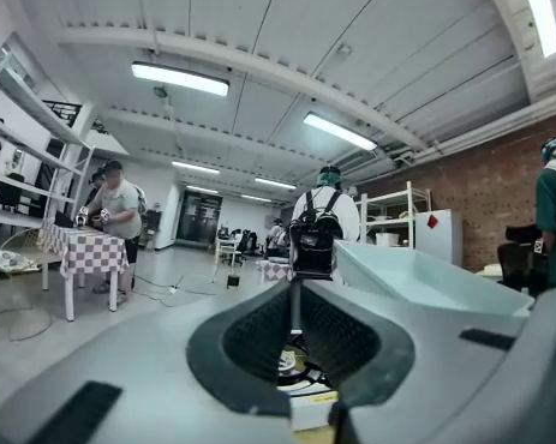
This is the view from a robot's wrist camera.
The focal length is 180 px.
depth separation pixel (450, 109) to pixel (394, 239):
1.11 meters
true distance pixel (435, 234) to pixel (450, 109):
1.81 meters
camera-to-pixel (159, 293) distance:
2.41 meters
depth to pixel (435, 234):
1.91 meters
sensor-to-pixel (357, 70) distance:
1.47 meters
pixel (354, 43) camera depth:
1.15 meters
